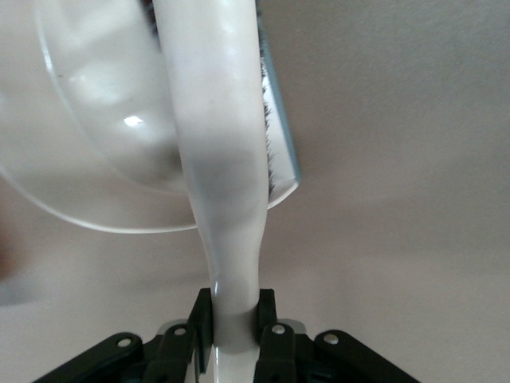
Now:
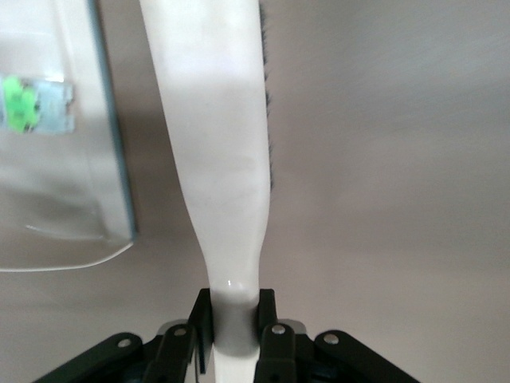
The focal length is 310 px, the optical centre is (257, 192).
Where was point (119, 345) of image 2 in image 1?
on the gripper
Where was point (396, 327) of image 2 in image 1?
out of view
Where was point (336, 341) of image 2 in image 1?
on the gripper
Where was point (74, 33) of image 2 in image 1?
out of view
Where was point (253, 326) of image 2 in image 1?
moved
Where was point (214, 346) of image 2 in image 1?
moved
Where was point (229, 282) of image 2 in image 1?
moved
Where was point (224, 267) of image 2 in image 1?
moved
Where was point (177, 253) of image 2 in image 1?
[337, 162]
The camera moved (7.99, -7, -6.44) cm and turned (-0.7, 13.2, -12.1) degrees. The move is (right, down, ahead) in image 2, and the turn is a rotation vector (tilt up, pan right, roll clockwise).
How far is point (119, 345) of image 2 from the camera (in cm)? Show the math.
Match in image 1: it moves with the camera, so can't triangulate
Depth by eye ≈ 10.6 cm
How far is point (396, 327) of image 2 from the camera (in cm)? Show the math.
Match in image 1: out of view, so can't triangulate
Depth by eye ≈ 27.8 cm
